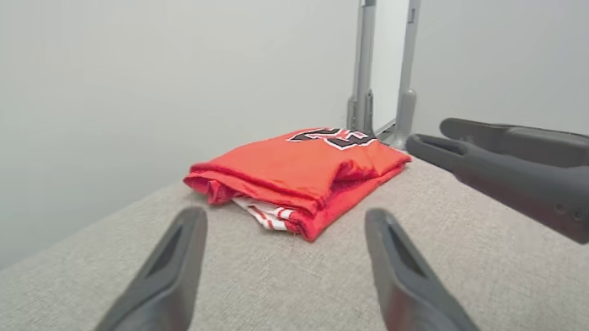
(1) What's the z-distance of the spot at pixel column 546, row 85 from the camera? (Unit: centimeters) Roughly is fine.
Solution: Approximately 93 cm.
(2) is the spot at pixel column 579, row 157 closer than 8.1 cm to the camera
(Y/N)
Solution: N.
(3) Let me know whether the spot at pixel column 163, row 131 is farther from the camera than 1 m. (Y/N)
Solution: N.
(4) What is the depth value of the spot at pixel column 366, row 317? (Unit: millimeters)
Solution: Approximately 269 mm.
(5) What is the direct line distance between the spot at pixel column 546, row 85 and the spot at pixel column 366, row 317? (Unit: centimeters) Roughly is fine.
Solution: Approximately 89 cm.
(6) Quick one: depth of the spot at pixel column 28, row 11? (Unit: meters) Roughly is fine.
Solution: Approximately 0.54 m.
